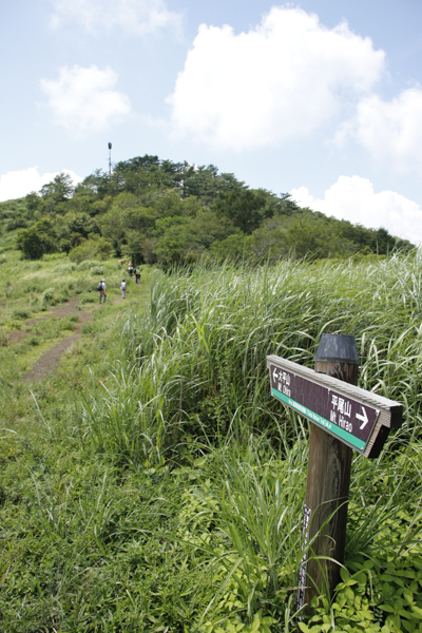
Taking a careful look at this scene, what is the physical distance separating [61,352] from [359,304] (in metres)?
7.56

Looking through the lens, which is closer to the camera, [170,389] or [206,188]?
[170,389]

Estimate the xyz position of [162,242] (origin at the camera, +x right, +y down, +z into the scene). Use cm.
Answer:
(-428, -663, 3225)

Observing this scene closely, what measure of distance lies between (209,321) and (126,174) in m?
74.9

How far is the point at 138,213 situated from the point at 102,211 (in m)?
15.2

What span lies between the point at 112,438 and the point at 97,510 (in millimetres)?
672

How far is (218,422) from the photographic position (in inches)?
103

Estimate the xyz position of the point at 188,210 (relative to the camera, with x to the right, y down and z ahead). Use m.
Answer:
(-3.18, -14.84, 50.62)

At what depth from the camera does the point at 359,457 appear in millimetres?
2023

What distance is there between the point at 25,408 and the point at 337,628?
442 cm

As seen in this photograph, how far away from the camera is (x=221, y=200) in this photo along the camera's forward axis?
47188 mm

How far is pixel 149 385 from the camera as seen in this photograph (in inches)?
120

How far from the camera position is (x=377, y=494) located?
190cm

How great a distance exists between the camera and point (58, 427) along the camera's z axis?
352 centimetres

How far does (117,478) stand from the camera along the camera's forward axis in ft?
8.54

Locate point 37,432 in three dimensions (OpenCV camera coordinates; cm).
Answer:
(-179, 119, 372)

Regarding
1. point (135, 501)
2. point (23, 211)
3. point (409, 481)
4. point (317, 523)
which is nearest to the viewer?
point (317, 523)

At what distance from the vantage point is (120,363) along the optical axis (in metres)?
3.97

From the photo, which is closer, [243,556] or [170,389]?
[243,556]

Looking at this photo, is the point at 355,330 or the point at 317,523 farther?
the point at 355,330

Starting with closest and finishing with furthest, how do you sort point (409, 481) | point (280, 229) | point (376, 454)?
1. point (376, 454)
2. point (409, 481)
3. point (280, 229)

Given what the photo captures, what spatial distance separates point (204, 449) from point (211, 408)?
350 mm

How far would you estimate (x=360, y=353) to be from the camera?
111 inches
